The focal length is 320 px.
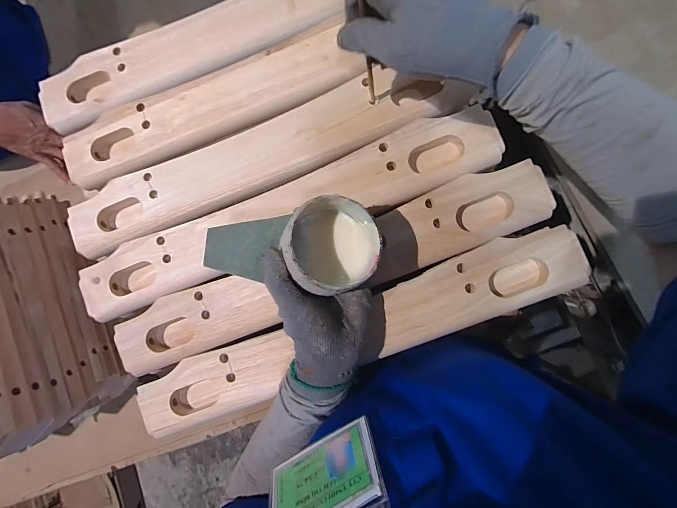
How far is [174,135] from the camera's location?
14.78 inches

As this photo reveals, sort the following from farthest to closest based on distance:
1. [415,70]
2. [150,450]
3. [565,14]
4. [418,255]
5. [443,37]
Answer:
[150,450] > [565,14] > [418,255] > [415,70] > [443,37]

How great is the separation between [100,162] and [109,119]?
0.052 meters

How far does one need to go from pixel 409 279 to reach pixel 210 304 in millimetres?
220

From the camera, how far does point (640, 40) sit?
393mm

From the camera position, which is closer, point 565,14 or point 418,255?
point 418,255

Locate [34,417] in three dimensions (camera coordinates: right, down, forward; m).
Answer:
(-0.328, 0.176, 0.348)

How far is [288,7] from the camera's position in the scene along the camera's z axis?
0.367 m

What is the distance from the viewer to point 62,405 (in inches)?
14.93

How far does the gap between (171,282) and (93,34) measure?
0.580 meters

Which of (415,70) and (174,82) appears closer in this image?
(415,70)

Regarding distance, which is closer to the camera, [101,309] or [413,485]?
[413,485]

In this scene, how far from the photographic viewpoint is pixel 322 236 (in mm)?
301

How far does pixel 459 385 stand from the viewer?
278mm

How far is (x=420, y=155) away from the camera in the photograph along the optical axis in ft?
1.177

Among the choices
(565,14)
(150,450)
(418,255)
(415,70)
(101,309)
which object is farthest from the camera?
(150,450)

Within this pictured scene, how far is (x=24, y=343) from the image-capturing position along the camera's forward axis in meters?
0.366

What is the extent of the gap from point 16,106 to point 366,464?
0.743 m

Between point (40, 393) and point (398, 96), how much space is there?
1.718 feet

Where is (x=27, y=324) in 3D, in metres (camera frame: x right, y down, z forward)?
(-0.363, 0.082, 0.378)

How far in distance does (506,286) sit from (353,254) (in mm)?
173

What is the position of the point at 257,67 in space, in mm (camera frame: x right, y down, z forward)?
(-92, -211, 367)

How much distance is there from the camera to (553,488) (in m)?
0.188
